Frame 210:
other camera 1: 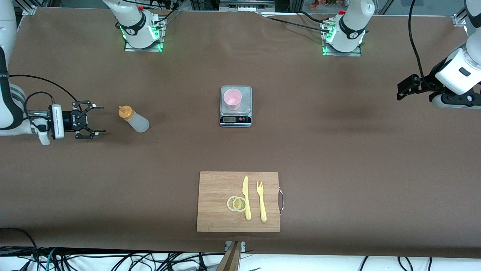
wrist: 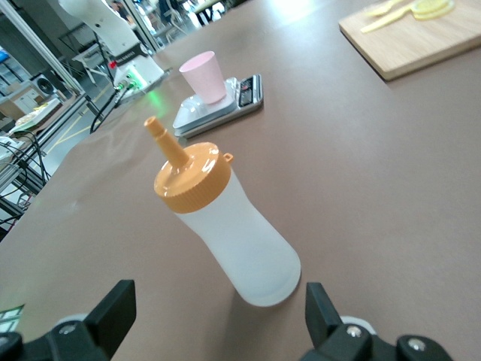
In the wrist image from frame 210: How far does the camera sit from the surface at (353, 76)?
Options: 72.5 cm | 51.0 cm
51.0 cm
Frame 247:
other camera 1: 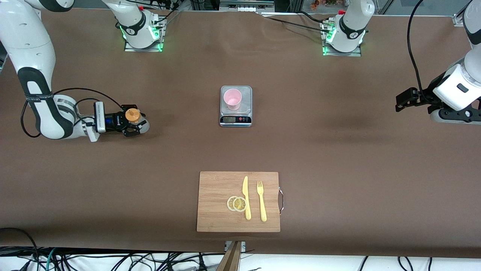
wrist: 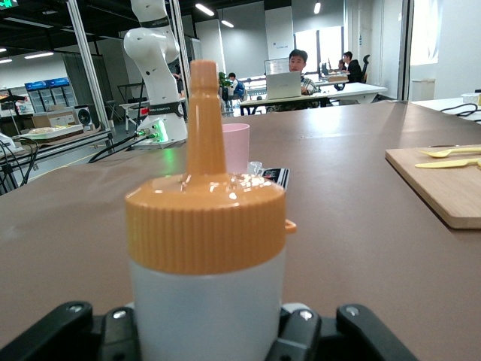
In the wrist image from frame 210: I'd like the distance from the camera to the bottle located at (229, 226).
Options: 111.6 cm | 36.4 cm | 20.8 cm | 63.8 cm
20.8 cm
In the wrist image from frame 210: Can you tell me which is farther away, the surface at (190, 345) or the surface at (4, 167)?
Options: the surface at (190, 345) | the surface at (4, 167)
the surface at (4, 167)
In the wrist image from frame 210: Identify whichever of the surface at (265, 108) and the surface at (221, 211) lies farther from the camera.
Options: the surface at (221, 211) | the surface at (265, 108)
the surface at (265, 108)
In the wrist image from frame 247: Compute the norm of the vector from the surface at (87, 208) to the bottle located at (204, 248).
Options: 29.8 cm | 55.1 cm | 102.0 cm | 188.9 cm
55.1 cm
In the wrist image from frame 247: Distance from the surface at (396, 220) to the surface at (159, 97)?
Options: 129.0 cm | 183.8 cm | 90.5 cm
90.5 cm
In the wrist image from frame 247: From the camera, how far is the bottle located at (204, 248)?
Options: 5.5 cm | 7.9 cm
7.9 cm
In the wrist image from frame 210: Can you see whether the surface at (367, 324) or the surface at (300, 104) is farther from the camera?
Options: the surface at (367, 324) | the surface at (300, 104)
the surface at (300, 104)
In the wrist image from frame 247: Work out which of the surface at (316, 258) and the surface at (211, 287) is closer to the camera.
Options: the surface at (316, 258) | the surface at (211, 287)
the surface at (211, 287)
